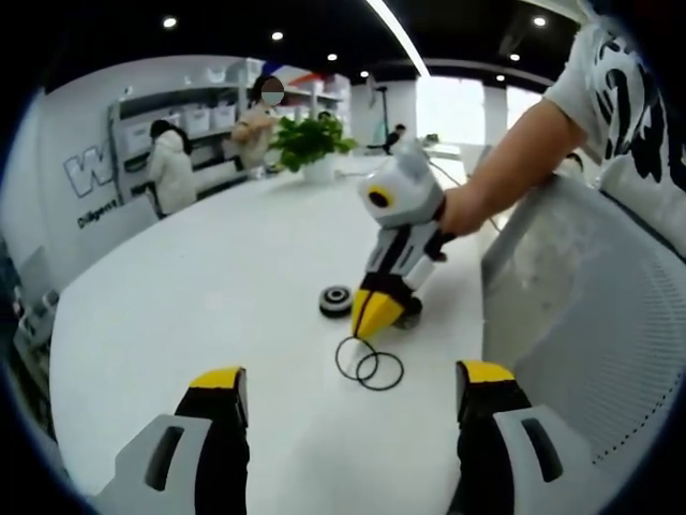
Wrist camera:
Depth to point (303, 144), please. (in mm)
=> 777mm
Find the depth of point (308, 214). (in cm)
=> 58.0cm
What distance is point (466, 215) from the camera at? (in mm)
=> 232mm
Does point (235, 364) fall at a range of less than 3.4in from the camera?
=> No
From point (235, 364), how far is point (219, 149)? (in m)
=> 2.928m
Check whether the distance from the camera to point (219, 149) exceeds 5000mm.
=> No
